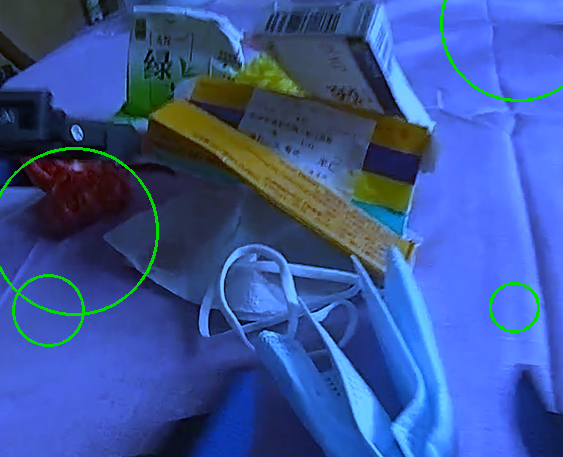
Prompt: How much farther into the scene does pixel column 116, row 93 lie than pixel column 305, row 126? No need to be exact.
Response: Approximately 8 inches

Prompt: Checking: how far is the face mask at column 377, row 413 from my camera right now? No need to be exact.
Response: Approximately 4 inches

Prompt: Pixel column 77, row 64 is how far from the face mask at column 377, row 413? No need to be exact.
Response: Approximately 21 inches

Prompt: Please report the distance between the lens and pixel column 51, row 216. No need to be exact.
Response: Approximately 9 inches

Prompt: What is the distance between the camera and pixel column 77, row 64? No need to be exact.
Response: Approximately 20 inches

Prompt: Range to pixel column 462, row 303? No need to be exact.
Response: Approximately 6 inches

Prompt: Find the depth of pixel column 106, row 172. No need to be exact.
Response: Approximately 10 inches

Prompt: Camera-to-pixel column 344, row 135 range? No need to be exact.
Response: Approximately 8 inches

